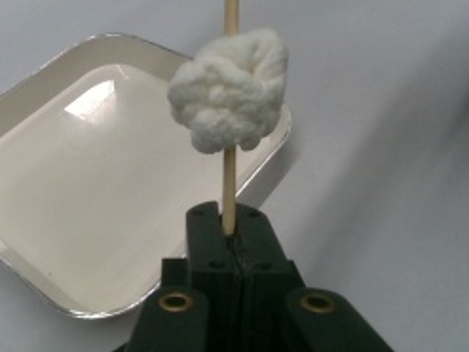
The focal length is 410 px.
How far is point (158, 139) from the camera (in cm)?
22.3
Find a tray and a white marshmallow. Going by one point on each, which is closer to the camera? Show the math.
Tray: pixel (63, 204), depth: about 20.3 cm
White marshmallow: pixel (225, 94), depth: about 8.6 cm
Comparison: 8.6 < 20.3
Closer to the camera: white marshmallow
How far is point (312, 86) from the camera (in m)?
0.24
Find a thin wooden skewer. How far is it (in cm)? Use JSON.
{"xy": [230, 176], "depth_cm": 9.8}
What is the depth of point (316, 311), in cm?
6.9
